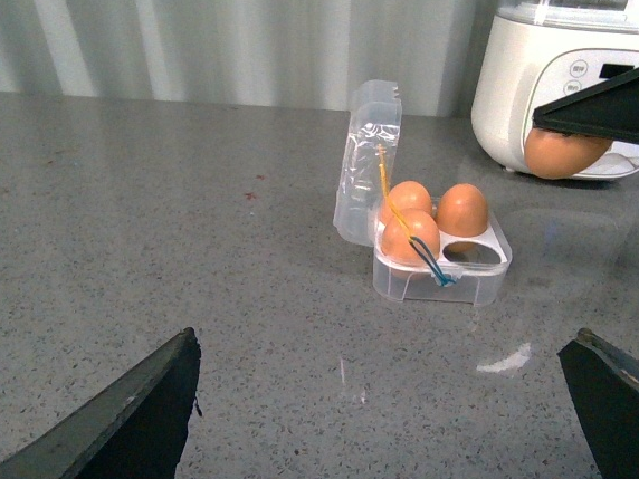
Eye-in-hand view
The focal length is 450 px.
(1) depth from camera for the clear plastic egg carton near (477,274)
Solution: 12.1 inches
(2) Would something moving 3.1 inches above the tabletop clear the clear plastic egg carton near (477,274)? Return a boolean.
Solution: True
